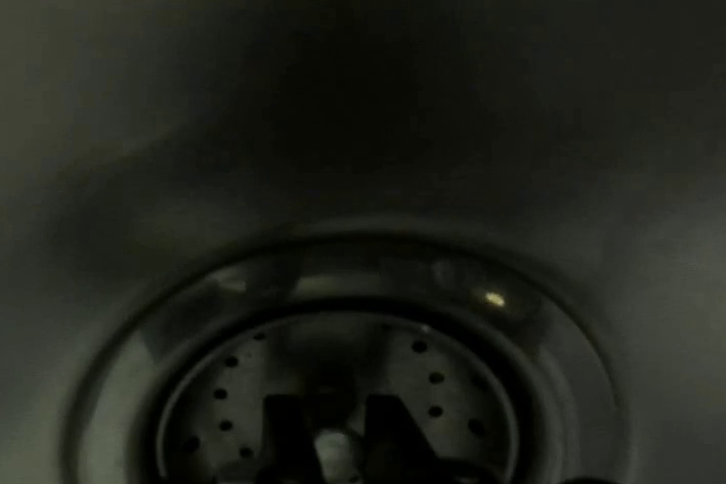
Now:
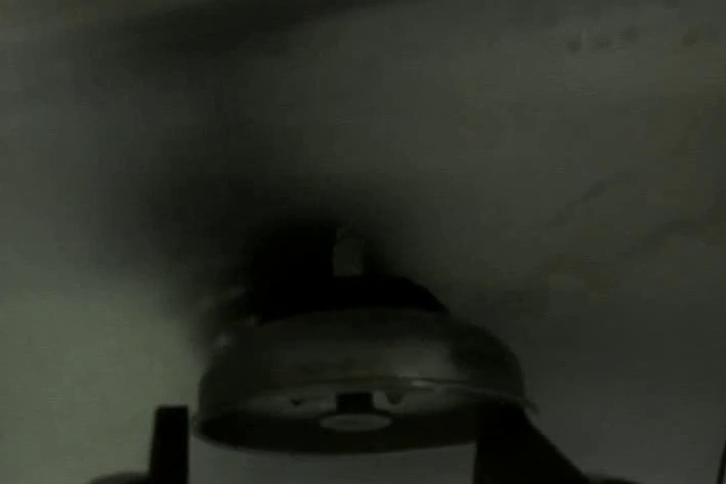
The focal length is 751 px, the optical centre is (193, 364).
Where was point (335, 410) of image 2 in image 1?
moved
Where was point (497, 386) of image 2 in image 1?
moved
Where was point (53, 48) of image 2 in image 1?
out of view
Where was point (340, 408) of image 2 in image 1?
moved
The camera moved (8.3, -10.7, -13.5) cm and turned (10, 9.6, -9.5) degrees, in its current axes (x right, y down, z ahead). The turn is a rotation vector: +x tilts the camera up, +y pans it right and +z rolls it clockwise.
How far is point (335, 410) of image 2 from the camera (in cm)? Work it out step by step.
Same point in image 1: it moved, so can't triangulate
Depth by eye ≈ 17.9 cm
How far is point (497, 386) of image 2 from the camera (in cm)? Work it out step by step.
Same point in image 1: it moved, so can't triangulate
Depth by eye ≈ 15.0 cm
